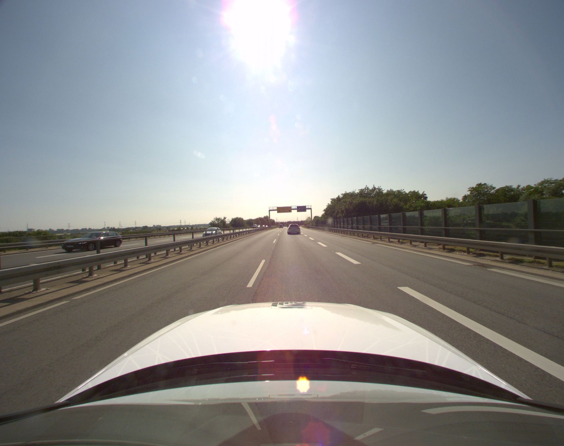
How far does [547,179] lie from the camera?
5766 cm

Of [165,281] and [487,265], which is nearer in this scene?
[165,281]

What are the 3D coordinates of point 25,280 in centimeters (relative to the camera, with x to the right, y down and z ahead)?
(-527, 117, 427)

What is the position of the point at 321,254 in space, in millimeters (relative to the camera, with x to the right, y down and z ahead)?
(1776, 1615, 10503)

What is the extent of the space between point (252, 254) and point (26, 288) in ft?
24.1

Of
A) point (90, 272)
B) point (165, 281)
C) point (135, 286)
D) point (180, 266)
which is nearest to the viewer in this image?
point (135, 286)

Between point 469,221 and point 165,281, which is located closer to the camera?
point 165,281

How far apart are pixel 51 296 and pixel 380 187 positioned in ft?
236

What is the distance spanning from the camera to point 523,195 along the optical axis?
5873 centimetres

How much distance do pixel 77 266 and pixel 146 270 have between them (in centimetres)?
199

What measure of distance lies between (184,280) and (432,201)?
9188 cm

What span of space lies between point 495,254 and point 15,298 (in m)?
14.0

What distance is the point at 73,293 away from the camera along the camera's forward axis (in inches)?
187

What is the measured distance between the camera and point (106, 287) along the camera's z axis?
5301 mm

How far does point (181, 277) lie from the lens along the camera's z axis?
6219 mm

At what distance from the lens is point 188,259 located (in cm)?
968

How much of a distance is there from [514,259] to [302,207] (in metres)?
69.7

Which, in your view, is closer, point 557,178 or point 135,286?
point 135,286

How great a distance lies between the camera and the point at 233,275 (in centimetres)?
648

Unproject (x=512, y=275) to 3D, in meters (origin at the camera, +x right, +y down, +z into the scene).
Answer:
(6.11, 1.44, 5.71)

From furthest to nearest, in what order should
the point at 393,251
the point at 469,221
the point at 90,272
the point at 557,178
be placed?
the point at 557,178, the point at 469,221, the point at 393,251, the point at 90,272

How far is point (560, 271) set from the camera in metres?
5.68

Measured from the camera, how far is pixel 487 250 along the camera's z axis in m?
9.06
